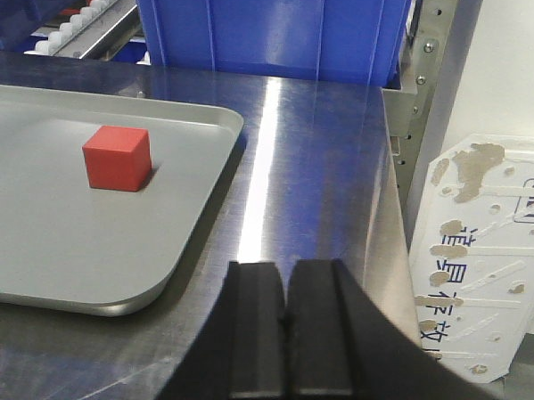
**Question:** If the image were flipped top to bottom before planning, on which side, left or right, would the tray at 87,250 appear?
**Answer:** Left.

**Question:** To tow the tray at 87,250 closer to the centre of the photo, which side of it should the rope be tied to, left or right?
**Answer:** Right.

